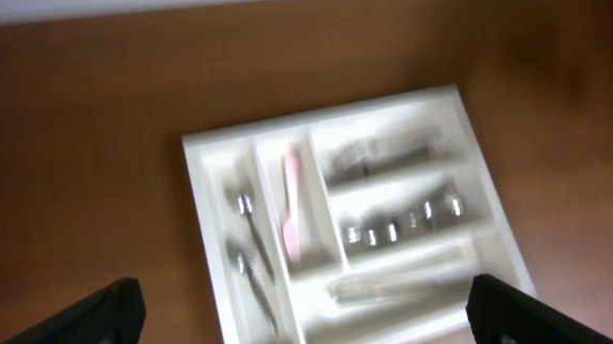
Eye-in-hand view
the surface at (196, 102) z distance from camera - 0.539 m
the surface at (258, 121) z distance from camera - 0.545 m
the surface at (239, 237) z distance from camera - 0.496 m
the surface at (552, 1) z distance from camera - 0.699 m
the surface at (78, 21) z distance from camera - 0.543 m
